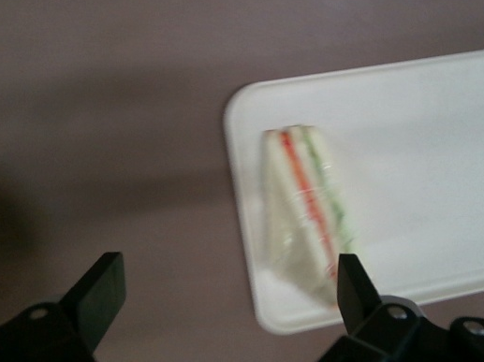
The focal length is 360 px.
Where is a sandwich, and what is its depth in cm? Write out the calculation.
Pixel: (300, 195)
Endpoints: (285, 128), (320, 301)
Apparent size = sqrt((320 - 285)^2 + (301 - 128)^2) = 177 px
Real size: about 14.5 cm
Depth = focal length * real size / apparent size = 360 * 14.5 / 177 = 29.5 cm
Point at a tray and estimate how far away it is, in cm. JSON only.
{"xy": [446, 147], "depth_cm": 35.7}
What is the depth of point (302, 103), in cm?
32.5
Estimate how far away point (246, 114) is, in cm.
31.8
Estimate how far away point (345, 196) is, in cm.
35.7
